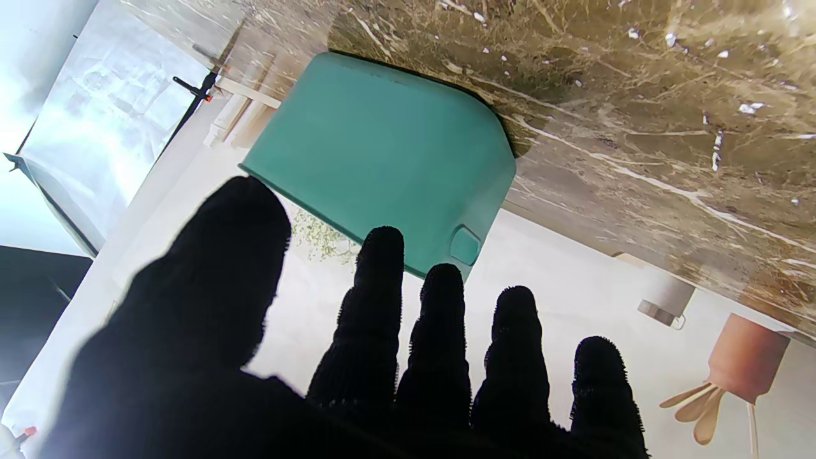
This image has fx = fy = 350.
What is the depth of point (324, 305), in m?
0.739
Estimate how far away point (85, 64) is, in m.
1.938
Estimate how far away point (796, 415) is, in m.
0.431
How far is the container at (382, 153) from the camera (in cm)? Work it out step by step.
Real span ≈ 14.4 cm
Edge pixels: (345, 235), (431, 80)
Span in the image = sqrt((431 - 345)^2 + (235 - 80)^2) = 177 px
Distance from the camera = focal length * real span / span in the image = 350 * 14.4 / 177 = 28.5 cm
